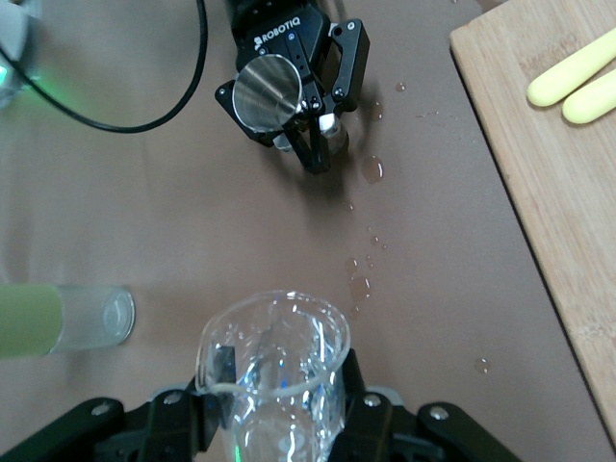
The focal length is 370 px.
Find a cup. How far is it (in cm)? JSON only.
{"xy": [272, 351], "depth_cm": 16.2}
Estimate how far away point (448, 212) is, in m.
0.29
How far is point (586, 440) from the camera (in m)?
0.23
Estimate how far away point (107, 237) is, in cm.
48.1
